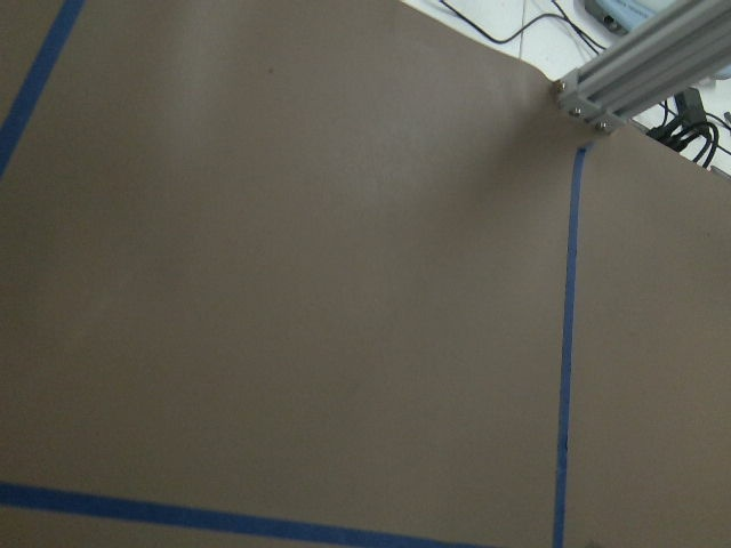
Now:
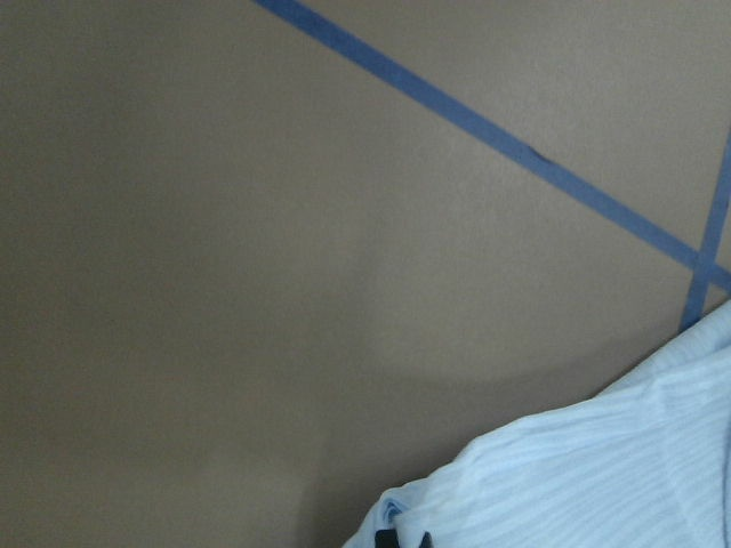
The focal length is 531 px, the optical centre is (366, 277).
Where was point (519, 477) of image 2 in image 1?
out of view
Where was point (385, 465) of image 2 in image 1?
out of view
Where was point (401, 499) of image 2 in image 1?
out of view
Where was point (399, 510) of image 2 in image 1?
out of view
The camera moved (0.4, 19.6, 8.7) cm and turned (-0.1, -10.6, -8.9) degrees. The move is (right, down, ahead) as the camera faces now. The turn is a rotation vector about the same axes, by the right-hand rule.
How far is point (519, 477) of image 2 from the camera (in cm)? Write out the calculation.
Same point in image 1: out of view, so can't triangulate
Estimated depth ~ 20.3 cm
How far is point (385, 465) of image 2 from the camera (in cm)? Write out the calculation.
Same point in image 1: out of view, so can't triangulate
Estimated depth ~ 19.1 cm
